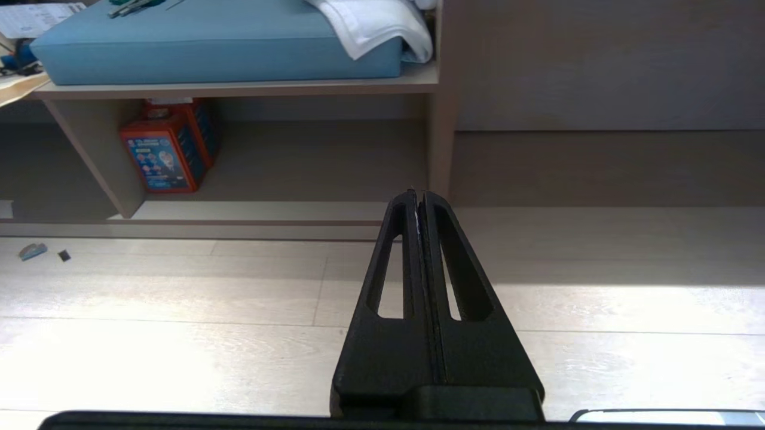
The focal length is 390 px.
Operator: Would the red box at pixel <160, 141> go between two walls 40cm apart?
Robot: yes
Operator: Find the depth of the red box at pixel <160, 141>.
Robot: About 97.7cm.
